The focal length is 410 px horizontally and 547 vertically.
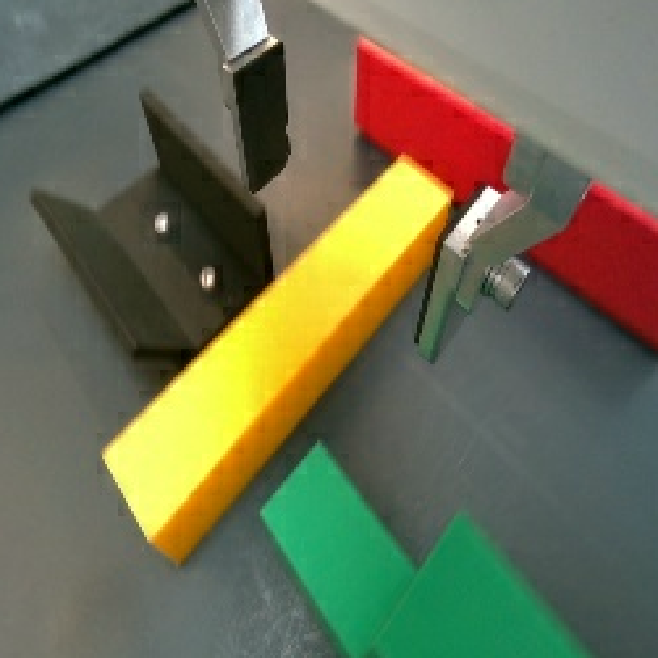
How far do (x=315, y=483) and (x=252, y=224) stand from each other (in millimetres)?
113

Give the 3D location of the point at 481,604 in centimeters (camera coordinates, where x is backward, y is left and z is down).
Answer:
(-8.6, -3.2, 4.4)

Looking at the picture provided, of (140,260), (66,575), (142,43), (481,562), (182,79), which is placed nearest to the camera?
(481,562)

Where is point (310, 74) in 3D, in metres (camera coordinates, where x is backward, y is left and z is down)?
(-0.352, 0.016, -0.166)

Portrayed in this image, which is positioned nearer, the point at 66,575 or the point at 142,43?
the point at 66,575

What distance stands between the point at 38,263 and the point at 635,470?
35.6 centimetres

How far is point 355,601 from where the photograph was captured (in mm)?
136

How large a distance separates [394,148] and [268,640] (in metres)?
0.244

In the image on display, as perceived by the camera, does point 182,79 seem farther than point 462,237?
Yes

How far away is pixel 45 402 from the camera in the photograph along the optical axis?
0.715ft

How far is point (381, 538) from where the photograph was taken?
0.475ft

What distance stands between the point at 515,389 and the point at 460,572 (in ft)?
0.497

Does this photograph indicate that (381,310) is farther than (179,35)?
No

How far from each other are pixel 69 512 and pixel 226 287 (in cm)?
11.8

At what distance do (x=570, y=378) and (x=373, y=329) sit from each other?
0.356ft

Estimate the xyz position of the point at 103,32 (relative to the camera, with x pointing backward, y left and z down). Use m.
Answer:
(-0.366, 0.207, -0.204)

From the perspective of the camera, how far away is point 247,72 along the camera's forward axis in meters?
0.137

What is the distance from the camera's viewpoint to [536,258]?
10.08 inches

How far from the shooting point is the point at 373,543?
0.144m

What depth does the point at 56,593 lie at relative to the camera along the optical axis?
0.584 ft

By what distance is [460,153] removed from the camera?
0.258m

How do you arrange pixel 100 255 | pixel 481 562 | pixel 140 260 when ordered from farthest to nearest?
pixel 140 260 → pixel 100 255 → pixel 481 562

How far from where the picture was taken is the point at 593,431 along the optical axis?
0.211 m
